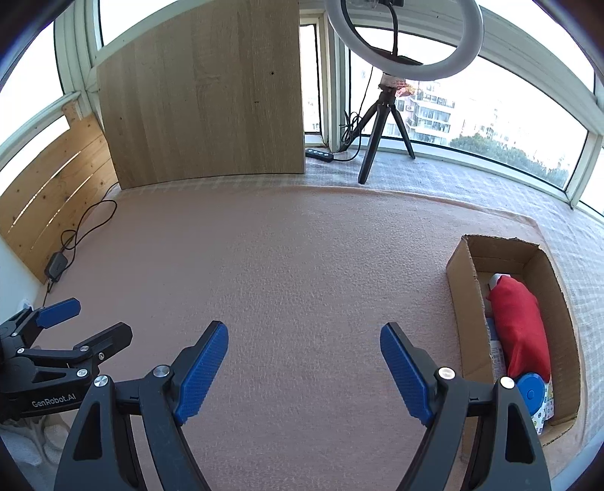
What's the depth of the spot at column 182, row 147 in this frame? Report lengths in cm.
42.0

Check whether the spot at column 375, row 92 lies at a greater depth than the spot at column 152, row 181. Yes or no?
No

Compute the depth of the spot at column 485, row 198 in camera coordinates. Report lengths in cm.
37.6

